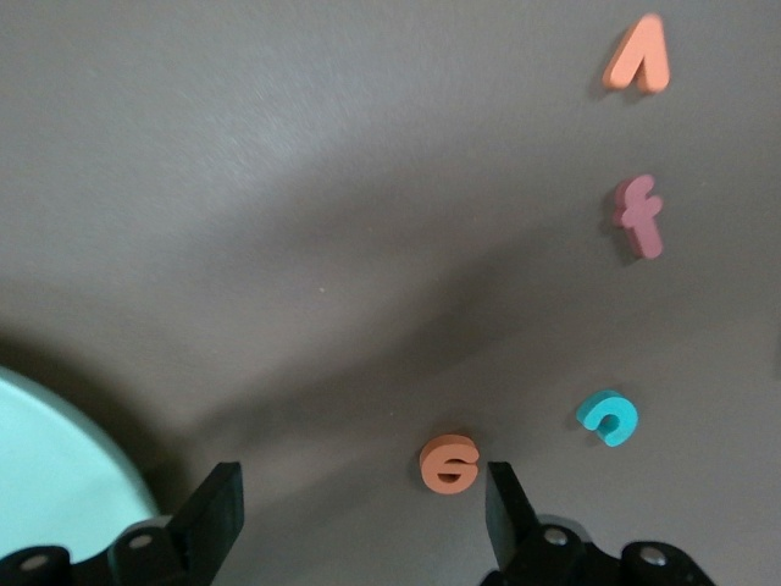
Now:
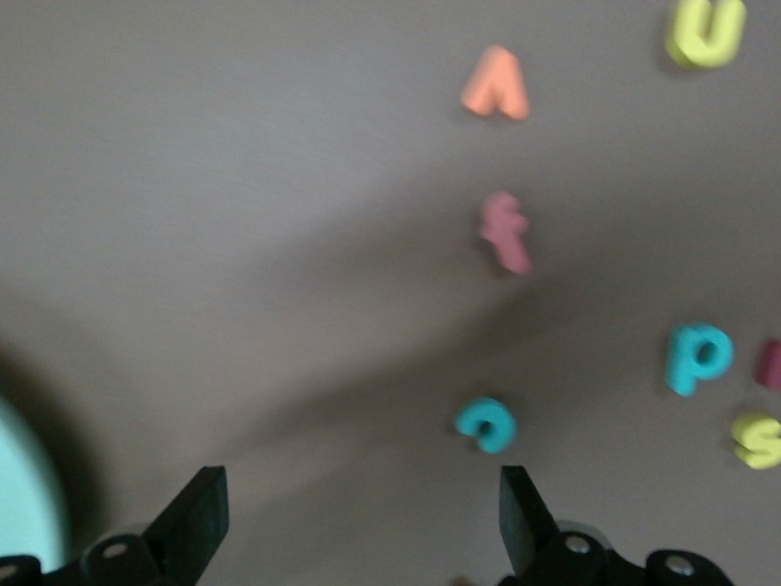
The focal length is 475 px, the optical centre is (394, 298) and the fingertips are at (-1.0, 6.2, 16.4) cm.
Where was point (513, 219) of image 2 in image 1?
[652, 201]
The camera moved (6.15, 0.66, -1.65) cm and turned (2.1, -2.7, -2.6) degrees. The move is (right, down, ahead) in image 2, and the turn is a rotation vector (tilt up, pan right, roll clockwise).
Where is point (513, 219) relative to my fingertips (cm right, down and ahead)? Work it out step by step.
Same point in image 1: (652, 201)
Lens distortion: small
Without the rotation = (652, 201) rotated by (-2.1, 2.7, 2.6) degrees = (684, 229)
Parallax in x = 684 − 513 = 171 px
Pixels from centre = 684 − 394 = 290 px
Depth = (focal length × move right − pixels from centre × move ahead) / parallax = (475 × 6.15 − 290 × (-1.65)) / 171 = (2921.25 − (-478.5)) / 171 = 3399.75 / 171 = 19.9 cm
Right of the camera = (x − centre x) × depth / focal length = (513 − 394) × 19.9 / 475 = 5.0 cm
Down from the camera = (y − centre y) × depth / focal length = (219 − 298) × 19.9 / 475 = -3.3 cm
Offset = (right, down, depth) − fingertips = (5.0, -3.3, 19.9) − (-1.0, 6.2, 16.4) = (6.0, -9.5, 3.5) cm
Between the fingers? no
